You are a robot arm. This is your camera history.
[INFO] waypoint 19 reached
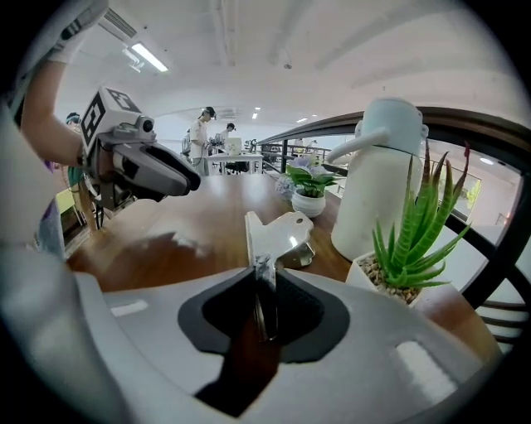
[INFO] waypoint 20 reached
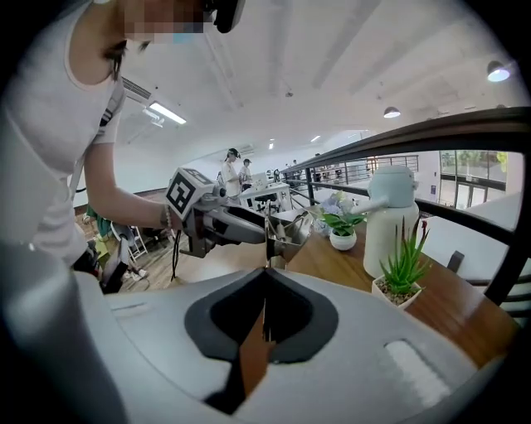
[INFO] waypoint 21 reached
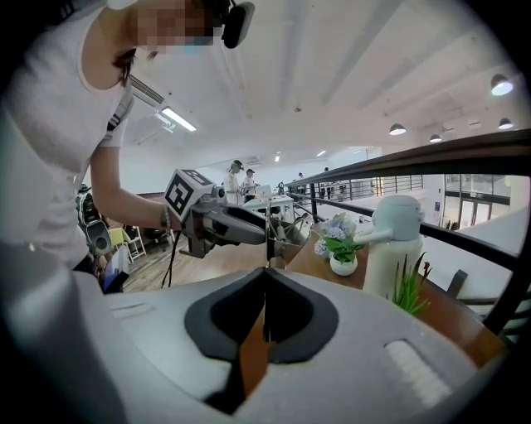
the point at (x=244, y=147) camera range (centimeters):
385.3
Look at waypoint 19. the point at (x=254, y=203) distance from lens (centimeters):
27.9
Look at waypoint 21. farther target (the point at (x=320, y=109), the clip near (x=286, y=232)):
point at (x=320, y=109)
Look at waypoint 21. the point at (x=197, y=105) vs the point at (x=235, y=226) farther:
point at (x=197, y=105)
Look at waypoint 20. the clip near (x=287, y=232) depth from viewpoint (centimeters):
12.8
